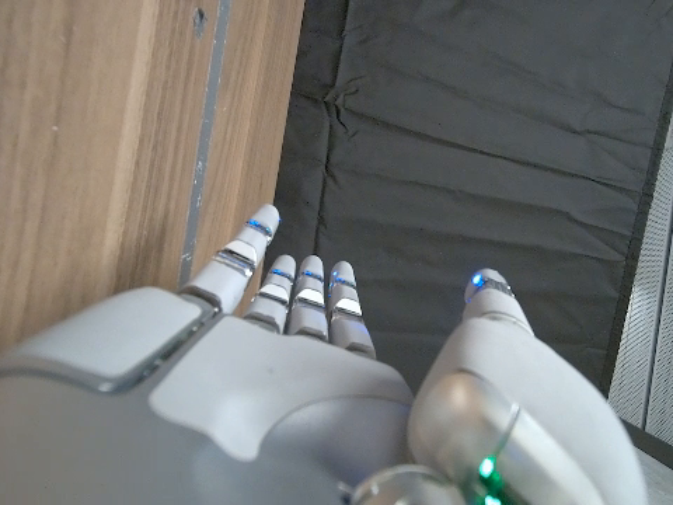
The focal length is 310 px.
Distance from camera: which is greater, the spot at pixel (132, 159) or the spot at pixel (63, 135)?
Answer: spot at pixel (132, 159)
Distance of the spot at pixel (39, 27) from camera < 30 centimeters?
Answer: Yes
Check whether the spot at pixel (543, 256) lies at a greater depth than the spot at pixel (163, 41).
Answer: Yes
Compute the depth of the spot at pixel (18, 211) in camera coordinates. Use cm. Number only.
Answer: 12.1
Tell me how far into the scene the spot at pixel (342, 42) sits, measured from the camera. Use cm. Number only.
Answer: 60.5
